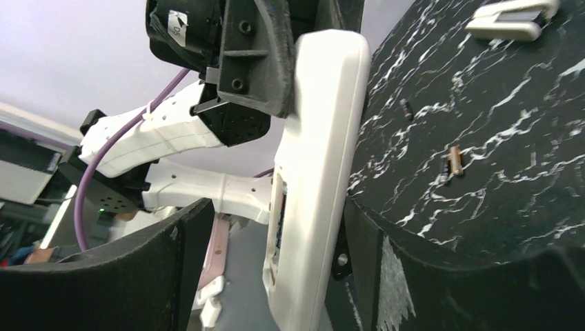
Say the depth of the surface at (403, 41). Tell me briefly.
It's roughly 610 millimetres from the lens.
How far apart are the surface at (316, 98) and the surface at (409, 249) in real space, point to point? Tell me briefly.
I get 55 millimetres.
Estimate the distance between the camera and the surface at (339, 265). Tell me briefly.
Roughly 506 millimetres from the viewpoint.
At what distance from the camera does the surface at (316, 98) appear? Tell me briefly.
I'd say 101 millimetres.
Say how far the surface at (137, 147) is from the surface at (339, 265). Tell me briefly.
The distance is about 358 millimetres.
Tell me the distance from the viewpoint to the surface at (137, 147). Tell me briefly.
Close to 354 millimetres.
